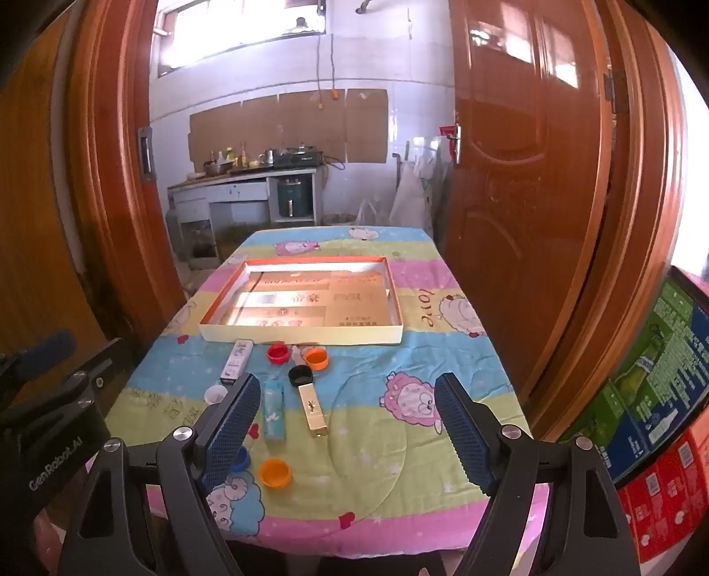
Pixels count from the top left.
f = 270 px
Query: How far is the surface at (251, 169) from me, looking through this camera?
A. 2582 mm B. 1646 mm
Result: B. 1646 mm
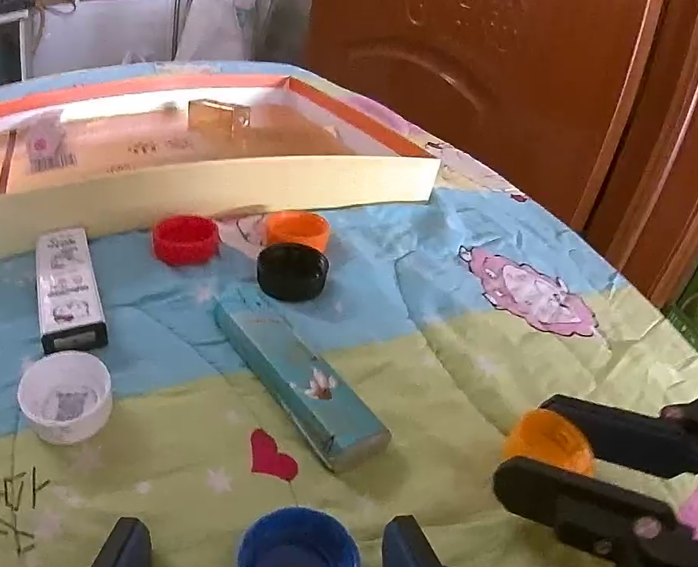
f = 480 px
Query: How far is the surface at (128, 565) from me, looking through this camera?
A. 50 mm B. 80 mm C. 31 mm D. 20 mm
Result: B. 80 mm
